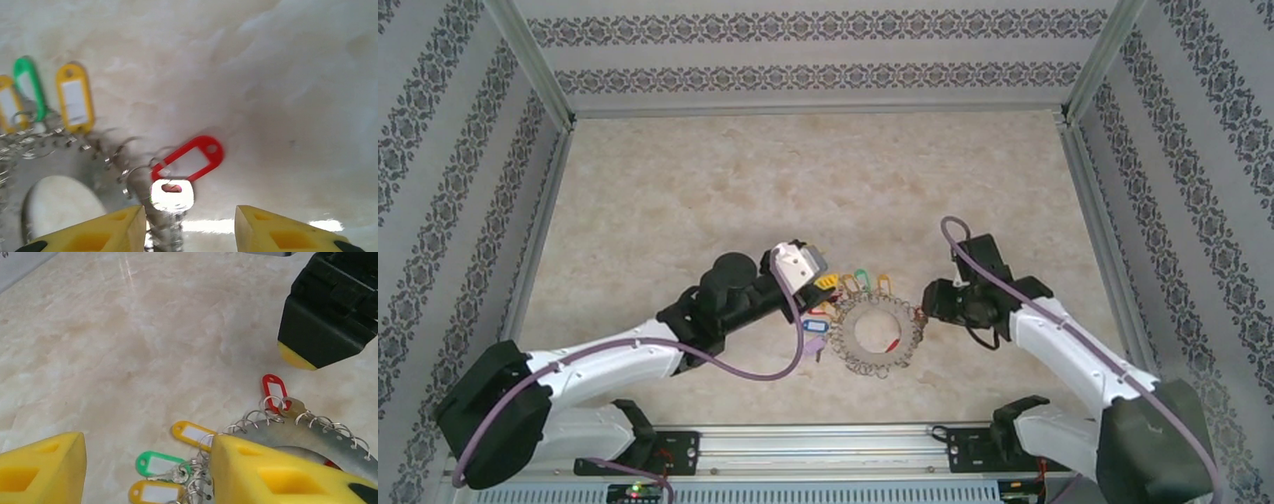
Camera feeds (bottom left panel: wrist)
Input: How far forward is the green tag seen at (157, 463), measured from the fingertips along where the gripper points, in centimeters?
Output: 13.8
